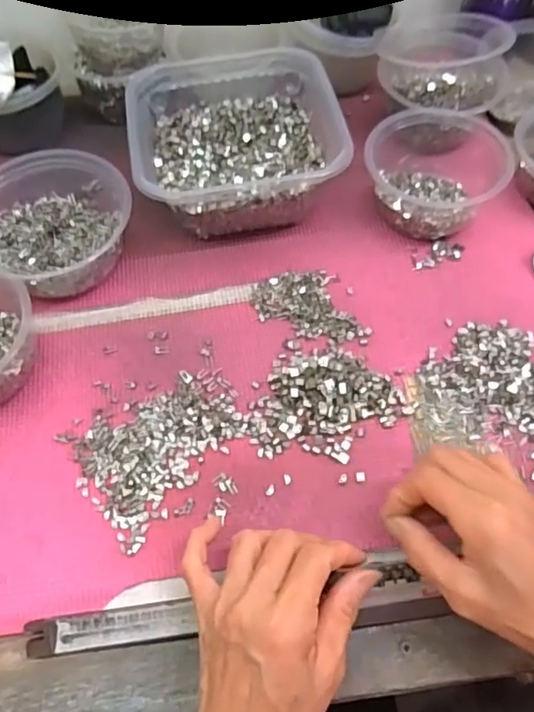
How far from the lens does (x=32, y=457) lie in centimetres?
40.1

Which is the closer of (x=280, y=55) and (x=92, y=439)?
(x=92, y=439)

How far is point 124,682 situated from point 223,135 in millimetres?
442

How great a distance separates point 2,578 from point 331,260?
0.338 m

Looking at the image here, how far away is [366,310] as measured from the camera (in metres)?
0.457

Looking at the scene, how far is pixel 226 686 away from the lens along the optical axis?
0.944 ft

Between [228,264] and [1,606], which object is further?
[228,264]

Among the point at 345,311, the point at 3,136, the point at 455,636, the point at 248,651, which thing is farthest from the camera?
the point at 3,136

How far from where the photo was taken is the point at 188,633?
1.105 ft

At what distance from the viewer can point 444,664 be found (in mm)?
339

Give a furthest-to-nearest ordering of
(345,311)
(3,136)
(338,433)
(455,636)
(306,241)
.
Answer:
(3,136)
(306,241)
(345,311)
(338,433)
(455,636)

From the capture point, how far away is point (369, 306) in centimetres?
45.9

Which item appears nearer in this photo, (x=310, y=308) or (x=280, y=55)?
(x=310, y=308)

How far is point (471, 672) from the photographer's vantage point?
336 mm

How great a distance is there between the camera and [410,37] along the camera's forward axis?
20.56 inches

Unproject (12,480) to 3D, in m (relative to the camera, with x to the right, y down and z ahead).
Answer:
(-0.176, 0.086, 0.393)

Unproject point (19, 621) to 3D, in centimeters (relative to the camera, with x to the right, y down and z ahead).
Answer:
(-15.1, 16.2, 34.8)

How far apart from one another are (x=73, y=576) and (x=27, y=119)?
1.429ft

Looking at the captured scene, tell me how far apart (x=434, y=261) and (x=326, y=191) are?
0.119 m

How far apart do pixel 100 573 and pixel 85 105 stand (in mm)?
458

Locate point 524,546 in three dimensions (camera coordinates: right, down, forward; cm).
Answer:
(12.5, 9.3, 27.7)

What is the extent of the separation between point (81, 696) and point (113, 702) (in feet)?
0.066

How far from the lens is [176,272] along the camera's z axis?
488mm
